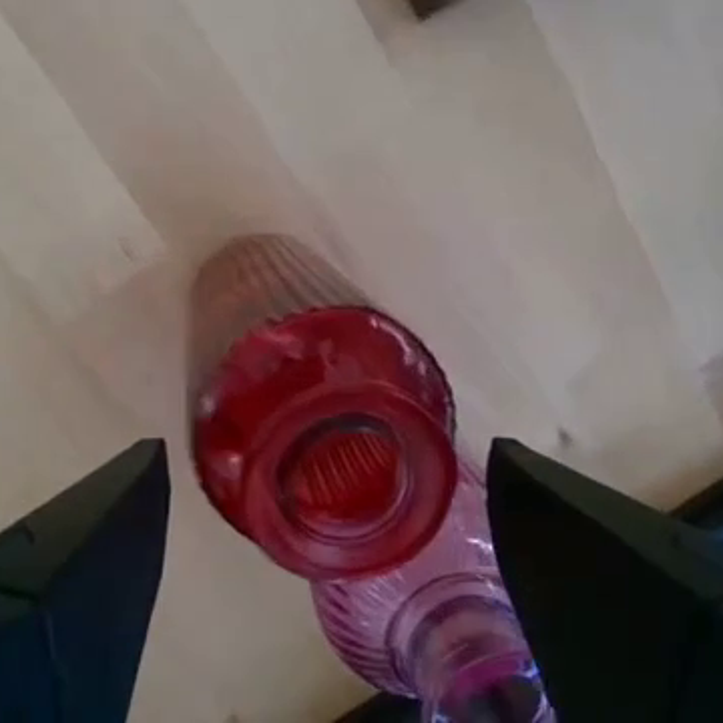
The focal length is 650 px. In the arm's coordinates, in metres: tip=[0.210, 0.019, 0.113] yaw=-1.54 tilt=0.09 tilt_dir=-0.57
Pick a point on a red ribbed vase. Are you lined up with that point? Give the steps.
Red ribbed vase: at (322, 436)
Spot straight below the gripper: (338, 471)
Gap right in the image ≈ -0.002 m
Gap up in the image ≈ 0.006 m
Image right, in the arm's axes = (cos(yaw), sin(yaw)) = (cos(-1.54), sin(-1.54)) = (0.031, -1.000)
Image up, in the arm's axes = (-sin(yaw), cos(yaw)) = (1.000, 0.031)
Move = gap right × image right + gap up × image up = -0.002 × (0.031, -1.000) + 0.006 × (1.000, 0.031) = (0.006, 0.002) m
New position = tip + move = (0.210, 0.019) + (0.006, 0.002) = (0.216, 0.021) m
Distance to move = √(0.006² + 0.002²) = 0.006 m
Lined up (within 0.02 m)? 0.006 < 0.02, so yes
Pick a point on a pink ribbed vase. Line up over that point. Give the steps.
Pink ribbed vase: at (430, 617)
Spot straight below the gripper: (338, 471)
Gap right in the image ≈ 0.026 m
Gap up in the image ≈ -0.046 m
Image right, in the arm's axes = (cos(yaw), sin(yaw)) = (cos(-1.54), sin(-1.54)) = (0.031, -1.000)
Image up, in the arm's axes = (-sin(yaw), cos(yaw)) = (1.000, 0.031)
Move = gap right × image right + gap up × image up = 0.026 × (0.031, -1.000) + (-0.046) × (1.000, 0.031) = (-0.045, -0.027) m
New position = tip + move = (0.210, 0.019) + (-0.045, -0.027) = (0.165, -0.008) m
Distance to move = √((-0.045)² + (-0.027)²) = 0.052 m
Lined up to begin with (within 0.02 m)? 0.052 ≥ 0.02, so no
